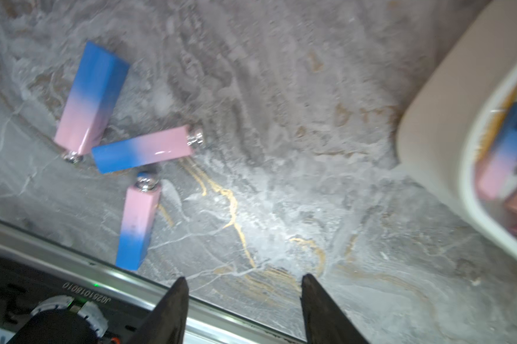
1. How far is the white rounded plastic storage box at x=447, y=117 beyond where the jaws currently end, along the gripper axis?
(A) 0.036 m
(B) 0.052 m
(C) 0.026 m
B
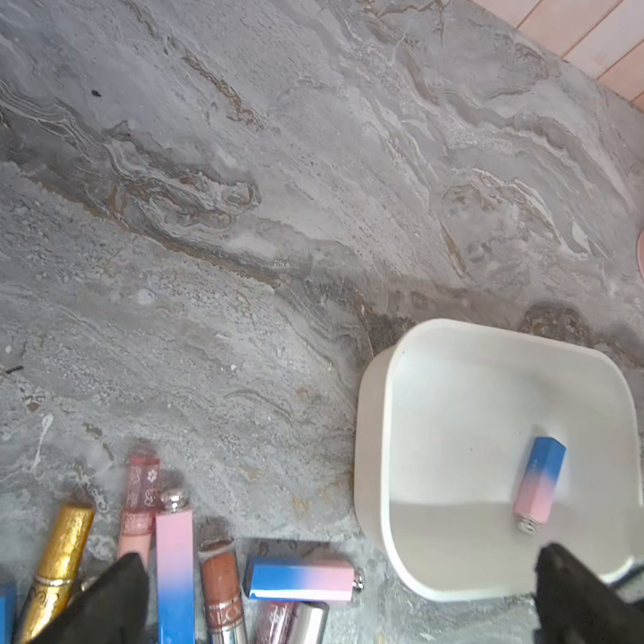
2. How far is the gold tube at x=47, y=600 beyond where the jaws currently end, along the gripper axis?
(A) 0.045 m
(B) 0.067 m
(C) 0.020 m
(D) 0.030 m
B
